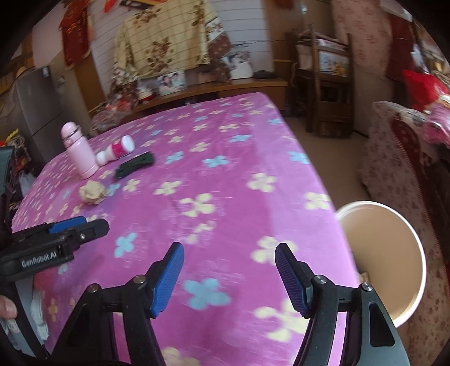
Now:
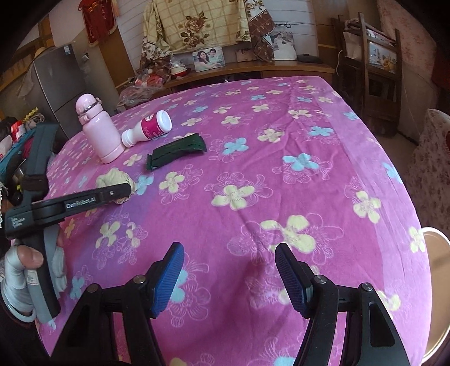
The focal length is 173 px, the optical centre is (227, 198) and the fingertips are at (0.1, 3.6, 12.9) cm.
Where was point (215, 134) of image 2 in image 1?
[163, 150]
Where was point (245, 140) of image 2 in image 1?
[182, 153]
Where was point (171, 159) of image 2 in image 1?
[131, 171]
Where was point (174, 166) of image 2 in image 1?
[133, 175]
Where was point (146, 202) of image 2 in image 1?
[114, 199]
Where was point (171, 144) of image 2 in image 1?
[131, 160]
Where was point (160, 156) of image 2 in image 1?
[124, 169]
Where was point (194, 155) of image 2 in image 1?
[146, 167]
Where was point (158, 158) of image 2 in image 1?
[122, 170]
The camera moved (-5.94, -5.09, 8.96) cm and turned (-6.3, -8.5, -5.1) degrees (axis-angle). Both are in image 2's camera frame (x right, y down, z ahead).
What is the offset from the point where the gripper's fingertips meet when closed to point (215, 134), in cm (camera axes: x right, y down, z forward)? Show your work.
In image 1: (163, 150)
Lens distortion: too large to triangulate
Depth by eye ≈ 27.4 cm
Right of the camera ≈ -2.0 cm
Down from the camera ≈ -10.7 cm
From the fingertips = (right, down, depth) − fingertips = (-2.0, -10.7, 27.4) − (0.1, 3.6, 12.9) = (-2.1, -14.3, 14.5) cm
Is that point where the fingertips would close? no
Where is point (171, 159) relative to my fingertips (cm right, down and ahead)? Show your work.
In image 1: (131, 171)
Lens distortion: too large to triangulate
Depth by eye ≈ 24.0 cm
Right of the camera ≈ -8.3 cm
Down from the camera ≈ -5.7 cm
From the fingertips = (right, down, depth) − fingertips = (-8.3, -5.7, 24.0) − (0.1, 3.6, 12.9) = (-8.4, -9.3, 11.1) cm
Is that point where the fingertips would close? no
